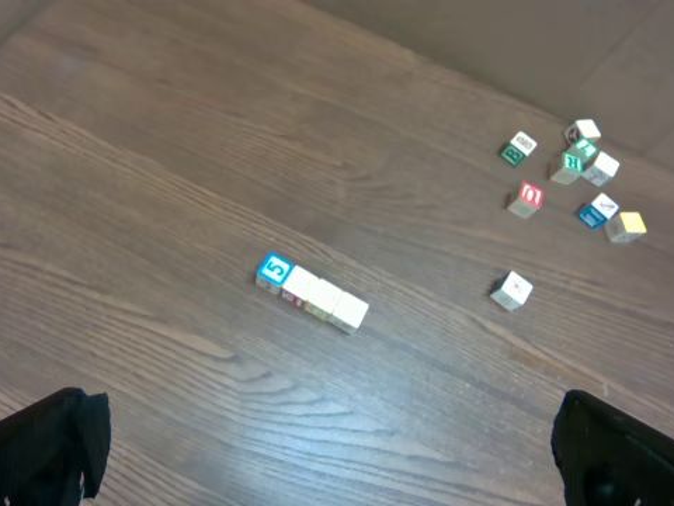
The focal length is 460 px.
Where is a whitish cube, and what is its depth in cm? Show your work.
Position in the image: (511, 293)
Opposite edges: (502, 304), (522, 277)
Span in the image = √((522 − 502)² + (304 − 277)²) = 34 px
Physical span ≈ 3.9 cm
Depth = focal length × physical span / span in the image = 460 × 3.9 / 34 = 52.8 cm
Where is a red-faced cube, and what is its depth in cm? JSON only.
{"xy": [524, 205], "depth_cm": 59.3}
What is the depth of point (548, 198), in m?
0.631
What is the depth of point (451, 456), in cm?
46.8
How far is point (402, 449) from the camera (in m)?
0.462
